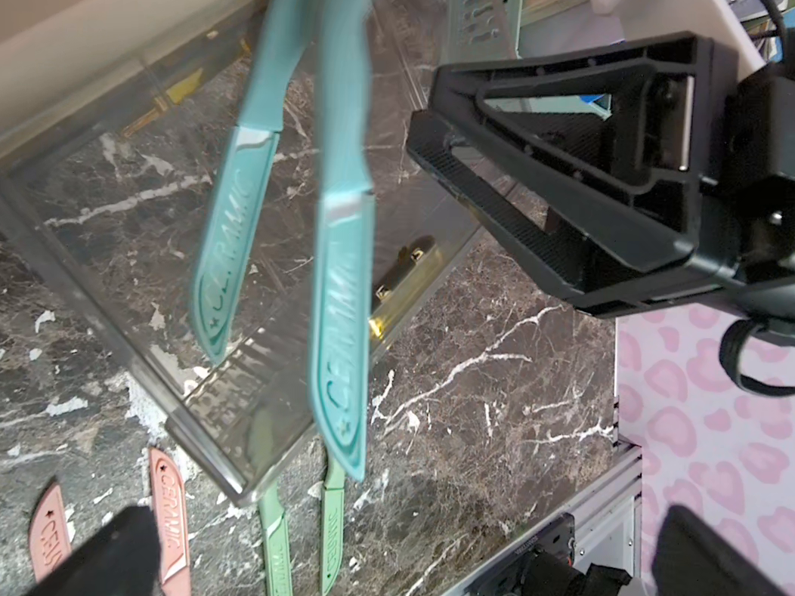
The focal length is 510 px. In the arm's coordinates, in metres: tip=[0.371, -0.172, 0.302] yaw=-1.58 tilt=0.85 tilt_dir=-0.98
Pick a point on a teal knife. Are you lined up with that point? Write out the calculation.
Teal knife: pixel (237, 198)
Spot straight below the gripper: (77, 325)
Offset right in the image ≈ 0.021 m
Offset up in the image ≈ 0.064 m
Image right, in the arm's axes = (cos(yaw), sin(yaw)) = (cos(-1.58), sin(-1.58)) = (-0.009, -1.000)
Image up, in the arm's axes = (-sin(yaw), cos(yaw)) = (1.000, -0.009)
Move = offset right * image right + offset up * image up = 0.021 * (-0.009, -1.000) + 0.064 * (1.000, -0.009) = (0.064, -0.022) m
Target = tip + move = (0.371, -0.172) + (0.064, -0.022) = (0.435, -0.194) m
Length of the move = sqrt(0.064^2 + (-0.022)^2) = 0.068 m
Lined up (within 0.02 m)? 0.068 >= 0.02, so no
